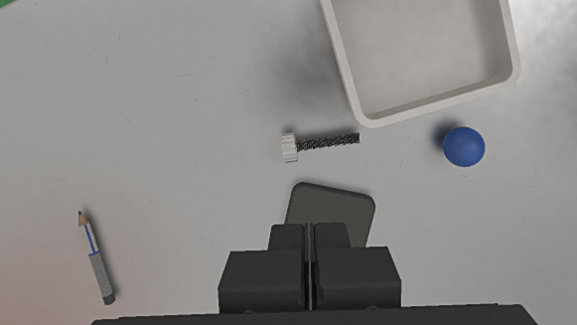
To point right at the tray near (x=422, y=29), I need to shift 4 inches right and 4 inches up.
From where the picture was taken, the pencil is about 14 inches away.
From the fingertips, the nearer of the ball and the bolt is the bolt.
